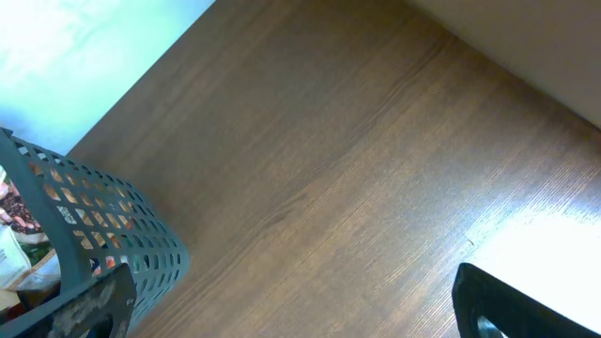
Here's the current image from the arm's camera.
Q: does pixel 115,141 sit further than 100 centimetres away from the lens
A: No.
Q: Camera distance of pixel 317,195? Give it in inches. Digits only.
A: 20.1
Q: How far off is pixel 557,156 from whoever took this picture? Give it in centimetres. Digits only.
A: 45.6
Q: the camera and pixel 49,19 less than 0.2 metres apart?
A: No.
